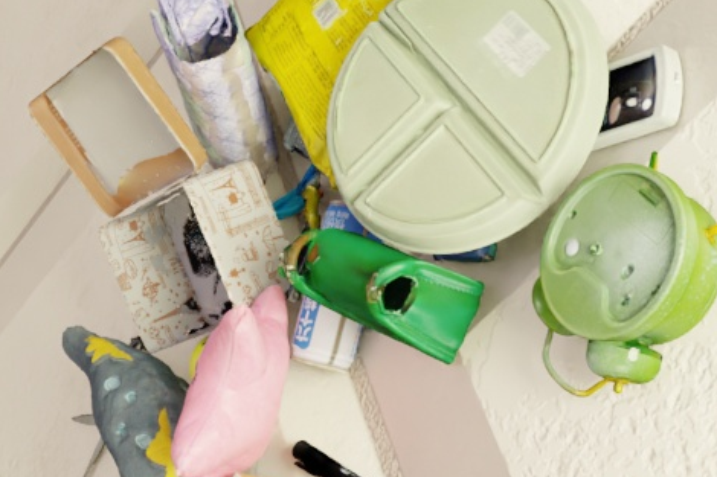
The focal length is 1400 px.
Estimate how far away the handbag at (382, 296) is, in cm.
104.2
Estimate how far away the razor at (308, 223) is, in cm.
117.3
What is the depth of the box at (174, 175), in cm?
122.6
